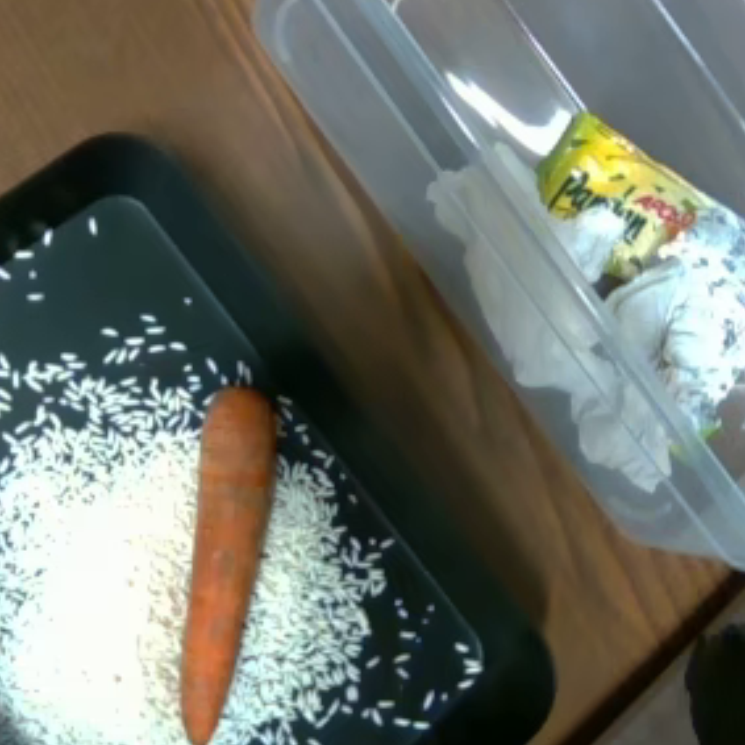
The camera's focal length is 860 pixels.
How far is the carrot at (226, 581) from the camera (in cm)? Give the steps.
Actual size ≈ 12.8 cm
Endpoints: (212, 736), (244, 388)
Apparent size = √((244 − 212)² + (736 − 388)²) = 349 px
Distance = focal length × actual size ÷ apparent size = 860 × 12.8 ÷ 349 = 31.5 cm
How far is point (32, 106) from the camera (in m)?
0.34
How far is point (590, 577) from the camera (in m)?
0.37
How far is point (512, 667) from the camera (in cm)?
34.3
